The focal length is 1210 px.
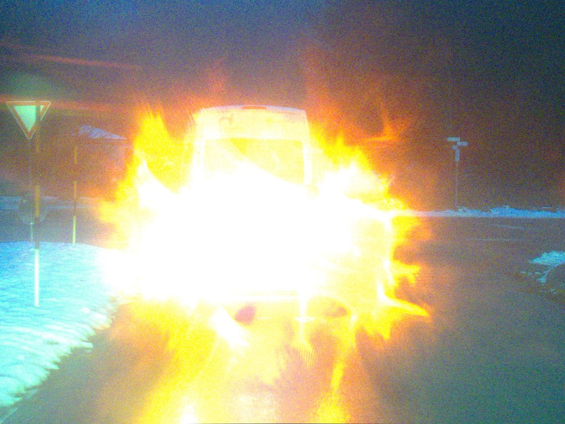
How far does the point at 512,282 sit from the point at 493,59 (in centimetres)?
3933

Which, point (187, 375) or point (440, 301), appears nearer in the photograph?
point (187, 375)

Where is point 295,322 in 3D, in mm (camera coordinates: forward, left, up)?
(11011, -115, -998)

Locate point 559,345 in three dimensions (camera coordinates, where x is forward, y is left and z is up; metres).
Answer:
(11.90, -2.72, -1.30)

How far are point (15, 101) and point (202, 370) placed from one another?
13.8 m

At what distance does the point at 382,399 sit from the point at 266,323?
246cm

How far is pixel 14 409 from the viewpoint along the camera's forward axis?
7988 mm

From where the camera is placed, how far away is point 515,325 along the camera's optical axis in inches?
523

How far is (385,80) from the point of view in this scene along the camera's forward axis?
58195 millimetres

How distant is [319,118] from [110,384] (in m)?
10.4

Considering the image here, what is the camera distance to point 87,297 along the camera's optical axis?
14.0 m

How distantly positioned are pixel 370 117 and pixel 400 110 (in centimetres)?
155

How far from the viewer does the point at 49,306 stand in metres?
12.6

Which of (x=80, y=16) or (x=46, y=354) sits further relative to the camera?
(x=80, y=16)

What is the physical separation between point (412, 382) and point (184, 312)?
2522mm

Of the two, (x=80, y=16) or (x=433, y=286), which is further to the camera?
(x=80, y=16)

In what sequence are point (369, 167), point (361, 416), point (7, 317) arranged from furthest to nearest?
point (369, 167), point (7, 317), point (361, 416)

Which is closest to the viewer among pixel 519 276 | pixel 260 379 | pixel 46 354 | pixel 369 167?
pixel 46 354

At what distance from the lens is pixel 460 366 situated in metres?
10.2

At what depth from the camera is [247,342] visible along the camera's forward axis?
11.1m

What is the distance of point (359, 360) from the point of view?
10.6m

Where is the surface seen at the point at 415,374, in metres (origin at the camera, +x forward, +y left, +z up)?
(9.91, -1.09, -1.32)

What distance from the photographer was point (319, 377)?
32.7 feet
